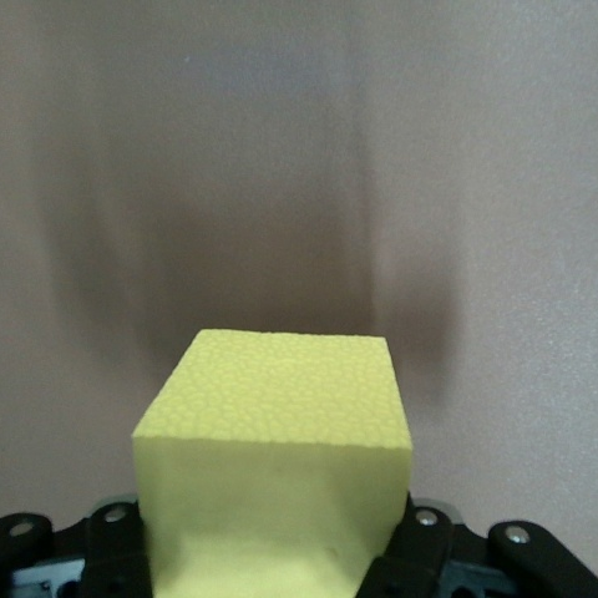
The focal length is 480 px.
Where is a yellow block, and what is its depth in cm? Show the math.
Position in the image: (274, 441)
Edges: (135, 464), (410, 464)
Apparent span = 410 − 135 = 275 px
Physical span ≈ 6.0 cm
Depth = focal length × physical span ÷ apparent span = 480 × 6.0 ÷ 275 = 10.5 cm
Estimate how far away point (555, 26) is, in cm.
13.5
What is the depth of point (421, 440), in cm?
17.0
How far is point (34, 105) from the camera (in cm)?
17.4
